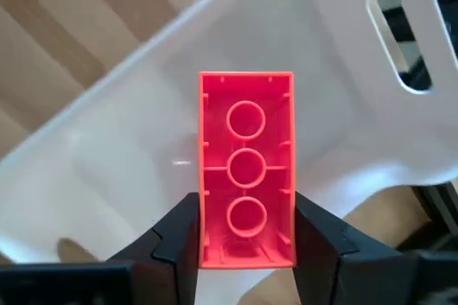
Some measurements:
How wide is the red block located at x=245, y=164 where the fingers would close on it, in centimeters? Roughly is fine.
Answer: 3 centimeters.
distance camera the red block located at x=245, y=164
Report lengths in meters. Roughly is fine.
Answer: 0.09 meters.
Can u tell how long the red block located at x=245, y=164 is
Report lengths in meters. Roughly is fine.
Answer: 0.06 meters.
